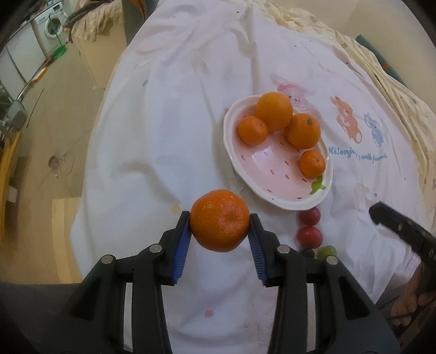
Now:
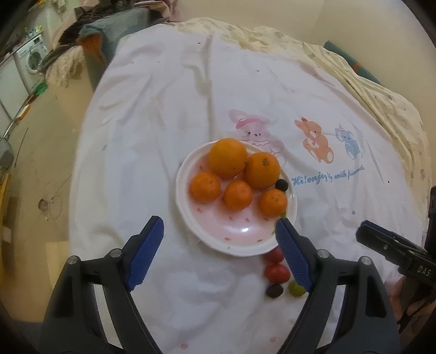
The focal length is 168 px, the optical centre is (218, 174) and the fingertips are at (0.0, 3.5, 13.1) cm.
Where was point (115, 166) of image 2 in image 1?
[157, 101]
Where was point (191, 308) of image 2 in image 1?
[224, 266]
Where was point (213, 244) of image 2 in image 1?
[259, 192]
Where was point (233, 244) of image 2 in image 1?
[275, 196]
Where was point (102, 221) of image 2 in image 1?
[137, 156]
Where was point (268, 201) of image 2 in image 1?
[309, 160]
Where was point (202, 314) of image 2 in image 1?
[235, 274]
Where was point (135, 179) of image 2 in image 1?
[177, 116]
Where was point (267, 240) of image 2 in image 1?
[306, 199]
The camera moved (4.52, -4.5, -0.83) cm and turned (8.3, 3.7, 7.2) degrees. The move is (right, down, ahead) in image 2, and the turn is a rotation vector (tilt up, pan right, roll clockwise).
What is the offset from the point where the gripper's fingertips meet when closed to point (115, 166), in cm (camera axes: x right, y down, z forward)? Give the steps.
In image 1: (157, 101)
Lens distortion: too large to triangulate
Depth ~ 21.1 cm
Right of the camera ~ -15.0 cm
Down from the camera ~ -1.2 cm
Offset = (right, down, depth) - fingertips = (-15.0, -1.2, 21.1) - (0.0, 3.5, 13.1) = (-15.0, -4.7, 8.0) cm
Between the fingers? no
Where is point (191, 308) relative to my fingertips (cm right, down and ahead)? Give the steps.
In image 1: (224, 266)
Lens distortion: too large to triangulate
Depth ~ 16.3 cm
Right of the camera ~ -3.5 cm
Down from the camera ~ 17.1 cm
Offset = (right, down, depth) - fingertips = (-3.5, 17.1, 16.3) - (0.0, 3.5, 13.1) = (-3.5, 13.6, 3.2) cm
Between the fingers? no
